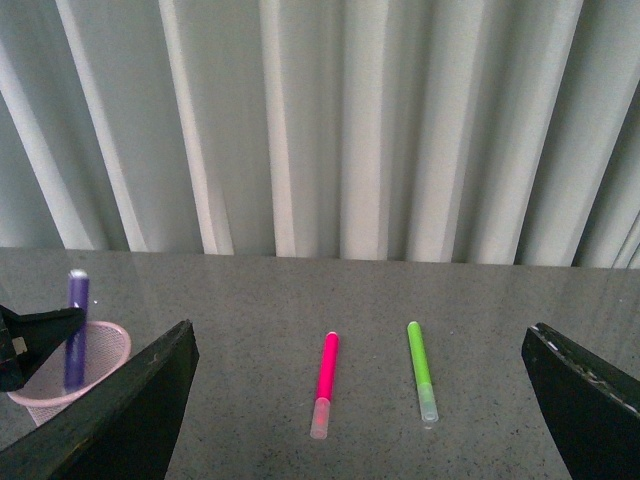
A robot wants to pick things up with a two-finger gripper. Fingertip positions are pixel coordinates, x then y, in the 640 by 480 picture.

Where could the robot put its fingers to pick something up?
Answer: [[309, 378], [344, 381]]

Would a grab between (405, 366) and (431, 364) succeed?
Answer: Yes

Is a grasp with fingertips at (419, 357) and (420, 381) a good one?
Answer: No

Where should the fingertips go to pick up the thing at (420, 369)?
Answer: [[403, 368], [436, 369]]

